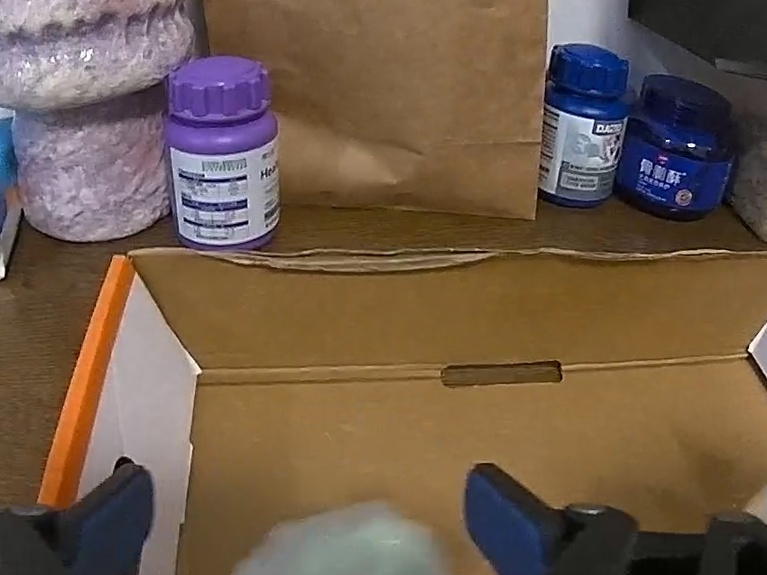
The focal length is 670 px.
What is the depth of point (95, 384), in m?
0.20
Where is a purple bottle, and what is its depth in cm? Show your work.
Pixel: (222, 133)
Endpoints: (169, 154), (277, 151)
Span in pixels = sqrt((277 - 169)^2 + (154 - 151)^2) = 108 px
Actual span: about 5.8 cm
Distance from the camera = focal length * actual span / span in pixels = 670 * 5.8 / 108 = 36.0 cm
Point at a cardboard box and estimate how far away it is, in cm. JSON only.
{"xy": [272, 390], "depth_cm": 29.3}
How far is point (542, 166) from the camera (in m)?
0.42
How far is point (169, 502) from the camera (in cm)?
23.3
